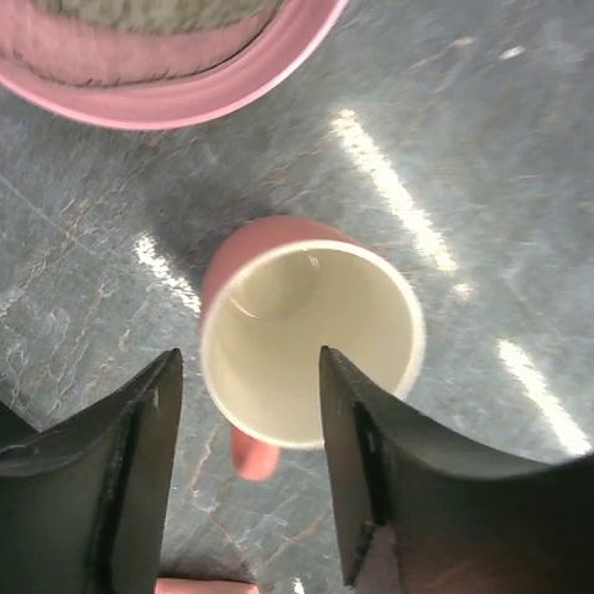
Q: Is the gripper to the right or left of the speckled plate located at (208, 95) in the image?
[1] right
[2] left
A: [1]
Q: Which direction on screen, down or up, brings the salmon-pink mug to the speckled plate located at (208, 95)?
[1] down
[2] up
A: [2]
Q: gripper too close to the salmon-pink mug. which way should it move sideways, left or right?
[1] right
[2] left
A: [2]
